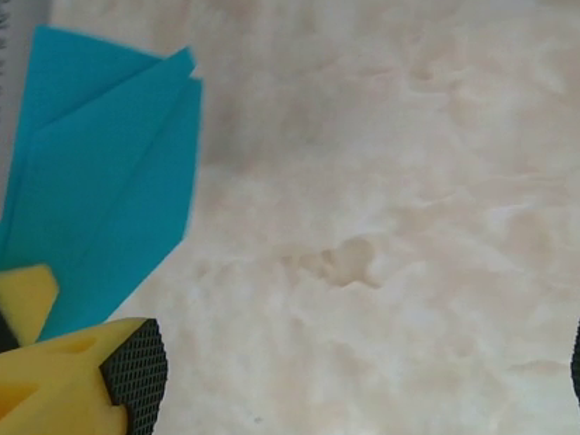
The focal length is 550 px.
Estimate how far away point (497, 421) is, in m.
0.236
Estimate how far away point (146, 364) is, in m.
0.089
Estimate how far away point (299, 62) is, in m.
0.347
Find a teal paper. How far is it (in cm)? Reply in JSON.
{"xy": [106, 148], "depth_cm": 26.5}
